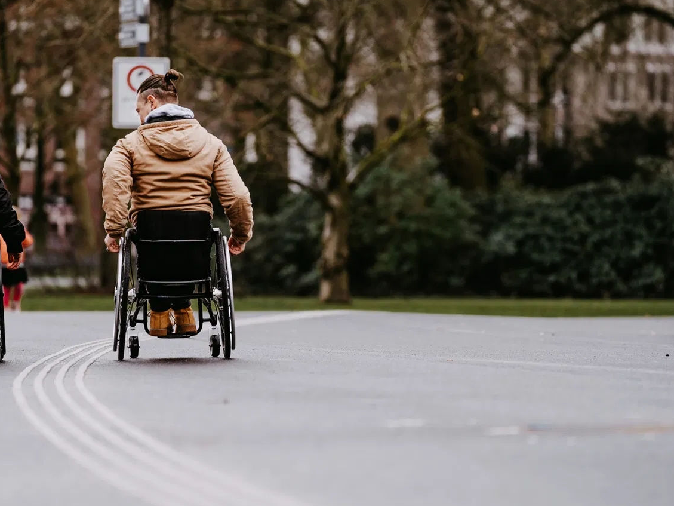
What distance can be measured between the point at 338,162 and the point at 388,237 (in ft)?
11.8

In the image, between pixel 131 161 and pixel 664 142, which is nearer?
pixel 131 161

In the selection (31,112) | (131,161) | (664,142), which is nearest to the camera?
(131,161)

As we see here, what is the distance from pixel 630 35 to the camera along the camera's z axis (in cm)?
3169

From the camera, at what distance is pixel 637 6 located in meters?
29.3

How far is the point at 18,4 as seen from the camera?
32408mm

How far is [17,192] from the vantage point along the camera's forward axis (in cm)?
3775

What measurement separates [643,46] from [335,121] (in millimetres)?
13158

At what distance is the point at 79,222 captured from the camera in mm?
55129

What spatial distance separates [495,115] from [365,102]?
14939mm

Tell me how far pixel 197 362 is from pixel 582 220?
2155cm

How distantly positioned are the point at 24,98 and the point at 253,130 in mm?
8176

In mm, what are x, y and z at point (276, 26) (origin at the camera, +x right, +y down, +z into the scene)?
(-1013, -3764, 28830)

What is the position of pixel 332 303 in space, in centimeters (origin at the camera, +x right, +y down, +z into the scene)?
(-8, 85, 2904)

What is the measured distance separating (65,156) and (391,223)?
18.8m

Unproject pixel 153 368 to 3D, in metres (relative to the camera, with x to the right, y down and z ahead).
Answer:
(-1.11, 0.70, 10.58)

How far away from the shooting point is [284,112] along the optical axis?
29108 millimetres

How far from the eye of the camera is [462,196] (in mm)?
33979

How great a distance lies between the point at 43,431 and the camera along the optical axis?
7.52 metres

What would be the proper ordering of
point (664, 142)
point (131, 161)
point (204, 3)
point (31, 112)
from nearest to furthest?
point (131, 161) → point (204, 3) → point (664, 142) → point (31, 112)

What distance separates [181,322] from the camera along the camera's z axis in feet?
37.6

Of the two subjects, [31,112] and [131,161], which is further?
[31,112]
